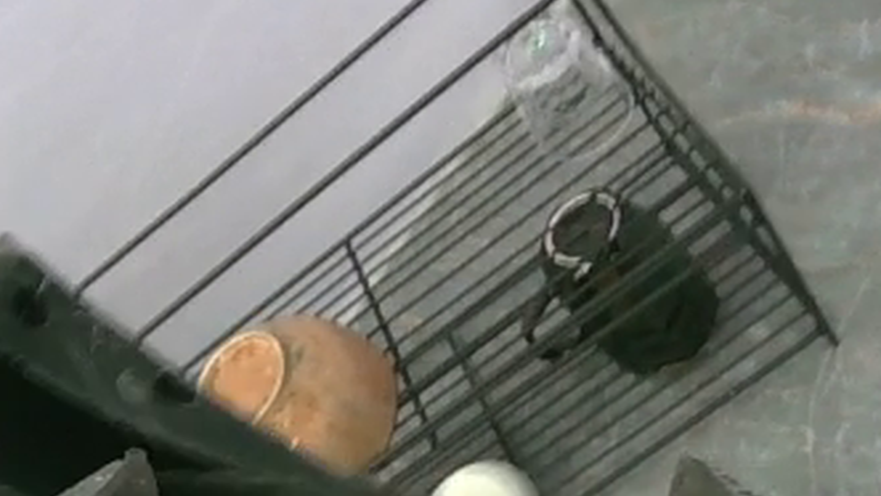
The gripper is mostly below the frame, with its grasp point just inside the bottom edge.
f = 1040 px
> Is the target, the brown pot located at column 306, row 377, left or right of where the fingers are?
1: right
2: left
2
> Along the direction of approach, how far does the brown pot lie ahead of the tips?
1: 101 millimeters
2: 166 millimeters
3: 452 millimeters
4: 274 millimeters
4
